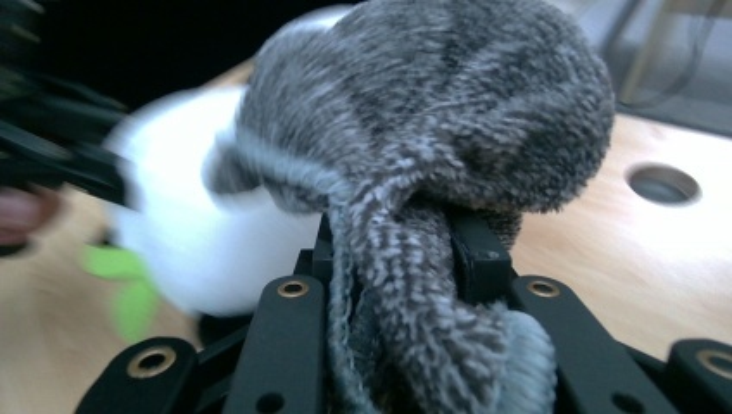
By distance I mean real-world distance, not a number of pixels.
From the spot at column 568, row 33 to the spot at column 294, row 154 it is 7 centimetres.
In terms of distance to the camera, between the spot at column 539, row 100 and the spot at column 31, row 332 the larger belongs to the spot at column 31, row 332.
From the lens, the spot at column 294, row 154 is about 9 centimetres away.
From the viewpoint of this photo, the spot at column 568, row 33 is 8 centimetres away.
